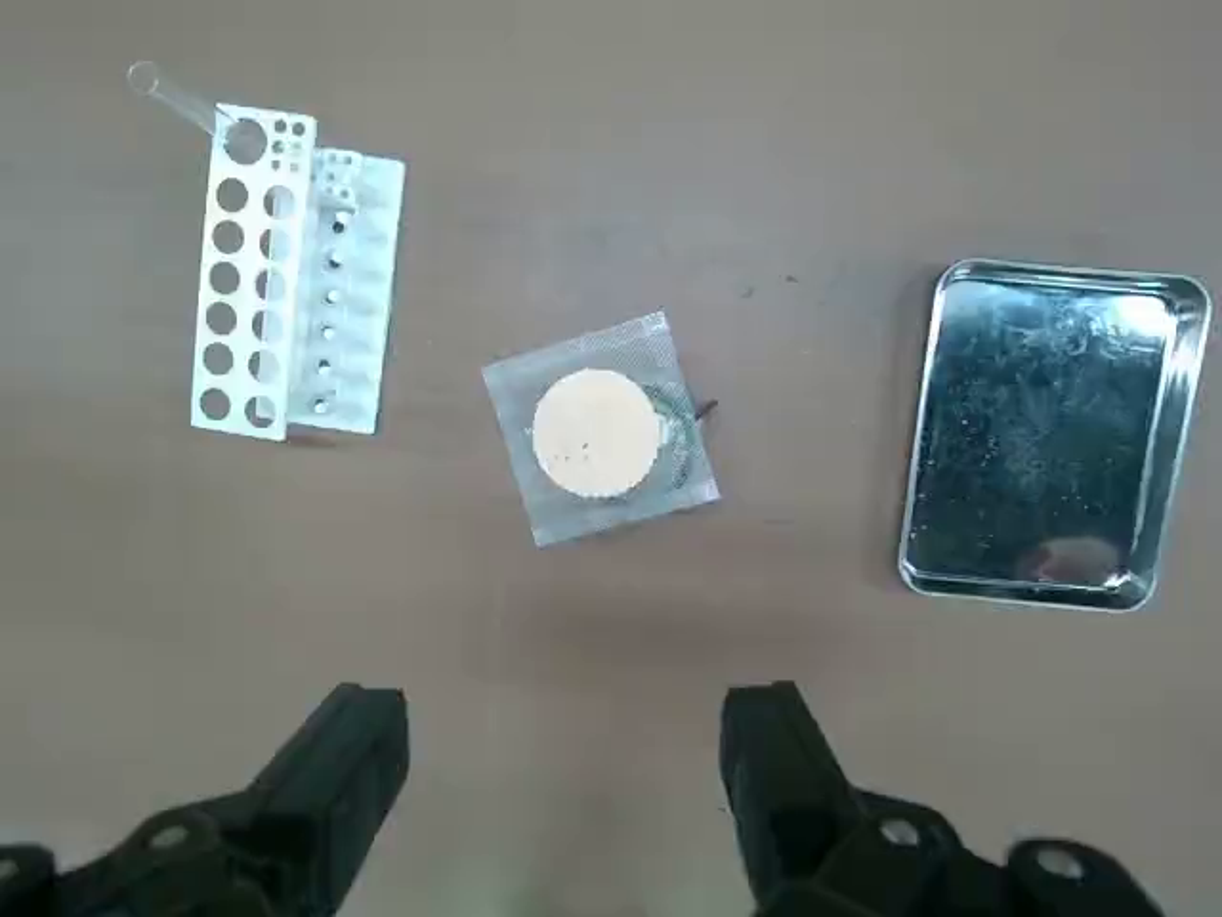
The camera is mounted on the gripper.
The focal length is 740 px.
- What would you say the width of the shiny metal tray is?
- 206 mm
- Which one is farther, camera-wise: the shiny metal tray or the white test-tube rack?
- The shiny metal tray
